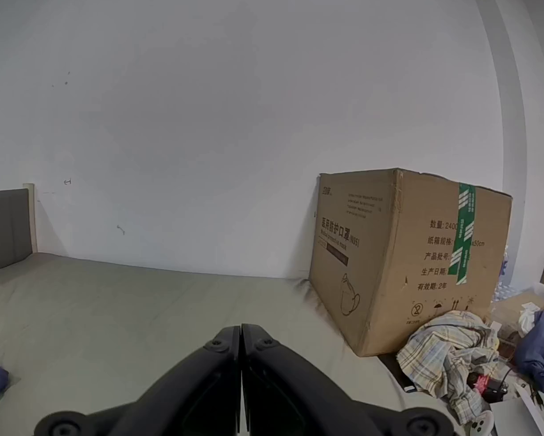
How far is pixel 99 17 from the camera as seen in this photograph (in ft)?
2.82

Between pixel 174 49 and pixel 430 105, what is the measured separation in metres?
1.37

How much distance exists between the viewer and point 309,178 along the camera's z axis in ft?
3.71

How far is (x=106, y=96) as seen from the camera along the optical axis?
950 mm

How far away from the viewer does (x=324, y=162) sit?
112.9 centimetres

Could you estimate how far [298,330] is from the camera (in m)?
0.71

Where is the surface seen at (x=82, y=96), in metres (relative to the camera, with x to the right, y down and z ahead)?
(-0.937, -0.626, 0.926)

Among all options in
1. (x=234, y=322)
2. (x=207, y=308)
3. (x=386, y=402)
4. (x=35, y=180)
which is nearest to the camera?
(x=386, y=402)

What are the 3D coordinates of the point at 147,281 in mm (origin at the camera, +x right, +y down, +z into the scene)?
(-503, 260, 918)

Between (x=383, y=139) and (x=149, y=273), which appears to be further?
(x=383, y=139)

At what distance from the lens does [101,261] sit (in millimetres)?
1036

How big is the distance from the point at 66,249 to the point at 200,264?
75.6 cm

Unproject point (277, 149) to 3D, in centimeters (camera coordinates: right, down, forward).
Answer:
(2.6, -30.5, 109.6)

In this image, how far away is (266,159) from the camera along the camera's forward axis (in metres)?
1.10

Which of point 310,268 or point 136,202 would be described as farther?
point 310,268

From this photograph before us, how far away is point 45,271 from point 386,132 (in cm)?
173.1

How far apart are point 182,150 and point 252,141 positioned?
1.027 feet

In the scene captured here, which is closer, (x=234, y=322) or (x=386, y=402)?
(x=386, y=402)

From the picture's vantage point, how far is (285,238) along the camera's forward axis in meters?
1.16

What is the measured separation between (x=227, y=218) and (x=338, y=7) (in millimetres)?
1265

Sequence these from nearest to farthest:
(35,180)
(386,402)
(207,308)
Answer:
(386,402) → (207,308) → (35,180)

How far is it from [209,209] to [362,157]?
0.76 metres

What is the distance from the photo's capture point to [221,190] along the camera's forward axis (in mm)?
1092
